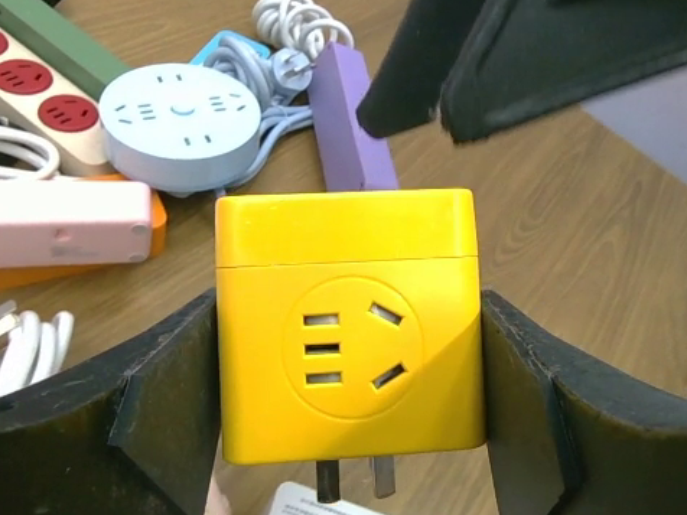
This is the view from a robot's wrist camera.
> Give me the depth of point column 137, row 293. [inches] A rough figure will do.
14 inches.
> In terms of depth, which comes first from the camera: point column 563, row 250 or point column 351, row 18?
Point column 563, row 250.
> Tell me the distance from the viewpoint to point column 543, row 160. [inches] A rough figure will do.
23 inches.
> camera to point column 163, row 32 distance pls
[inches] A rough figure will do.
20 inches.
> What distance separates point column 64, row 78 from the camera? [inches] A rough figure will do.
16 inches.
